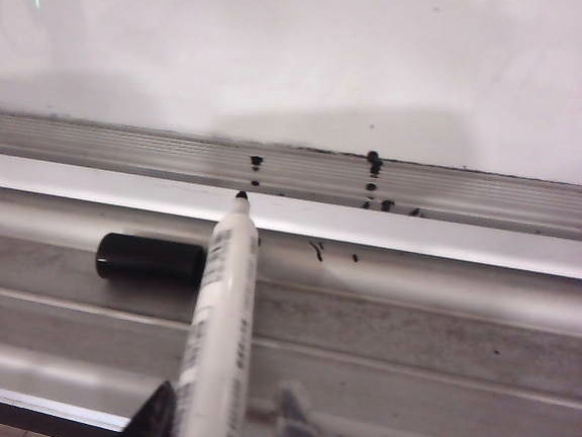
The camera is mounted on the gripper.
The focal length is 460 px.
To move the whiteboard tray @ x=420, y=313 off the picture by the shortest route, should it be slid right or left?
right
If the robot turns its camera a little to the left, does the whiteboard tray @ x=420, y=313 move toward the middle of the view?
no
